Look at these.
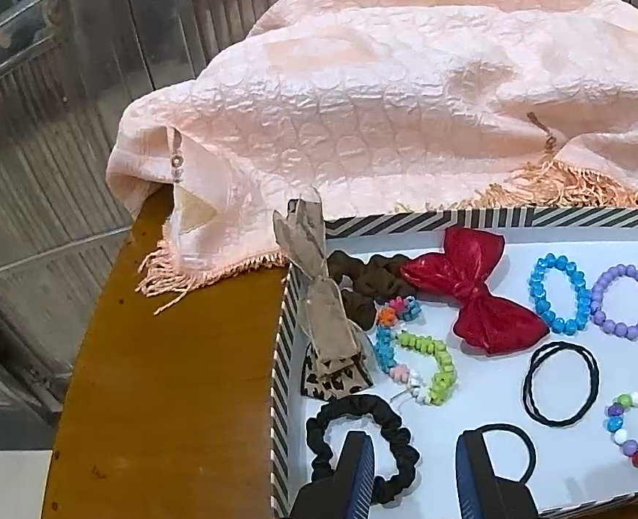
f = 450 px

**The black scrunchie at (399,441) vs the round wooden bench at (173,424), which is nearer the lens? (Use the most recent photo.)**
black scrunchie

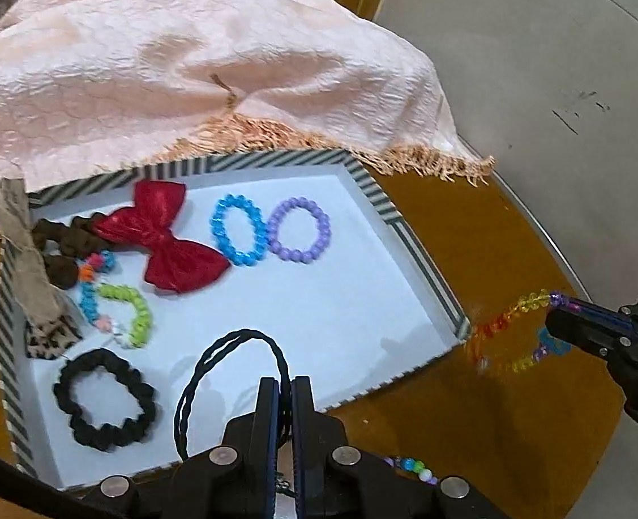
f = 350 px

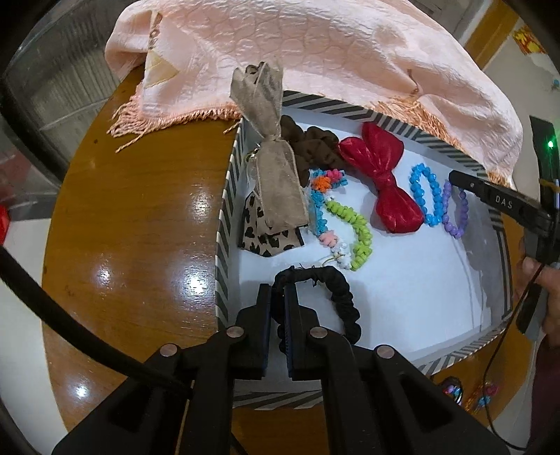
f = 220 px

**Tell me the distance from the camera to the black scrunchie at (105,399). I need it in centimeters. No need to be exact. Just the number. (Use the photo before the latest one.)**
18

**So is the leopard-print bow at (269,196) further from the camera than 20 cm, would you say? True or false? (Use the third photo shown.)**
false

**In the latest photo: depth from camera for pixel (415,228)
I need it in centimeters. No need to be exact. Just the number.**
17

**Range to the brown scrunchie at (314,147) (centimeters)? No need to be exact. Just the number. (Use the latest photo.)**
15

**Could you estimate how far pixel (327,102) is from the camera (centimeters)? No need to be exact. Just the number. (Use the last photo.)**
16

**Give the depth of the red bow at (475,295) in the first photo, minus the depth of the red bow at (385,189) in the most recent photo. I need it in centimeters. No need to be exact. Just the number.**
13

